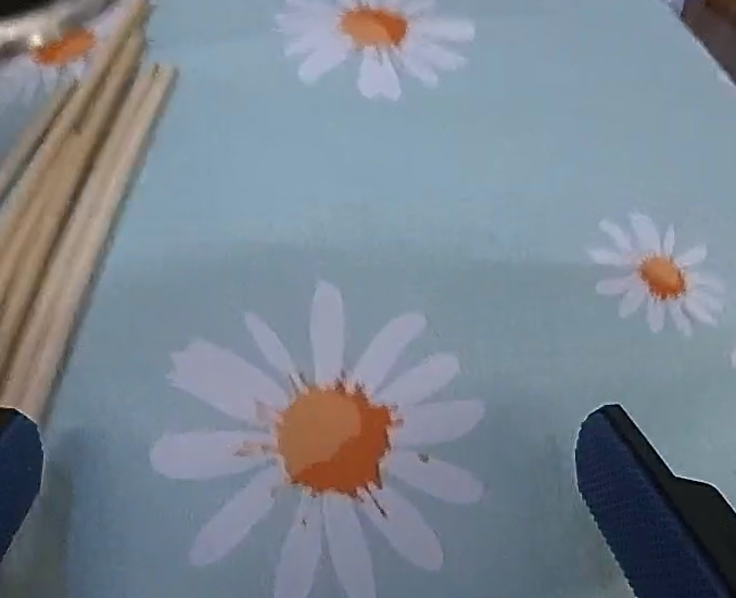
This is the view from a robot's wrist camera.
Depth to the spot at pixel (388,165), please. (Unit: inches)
approximately 6.7 inches
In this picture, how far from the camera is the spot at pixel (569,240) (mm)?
approximately 162 millimetres
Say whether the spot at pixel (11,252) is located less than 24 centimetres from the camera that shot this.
yes
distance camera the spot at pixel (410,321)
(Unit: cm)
approximately 14.6 centimetres
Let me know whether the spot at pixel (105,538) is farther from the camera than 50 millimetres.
yes
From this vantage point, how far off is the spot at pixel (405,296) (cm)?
approximately 14.9 centimetres
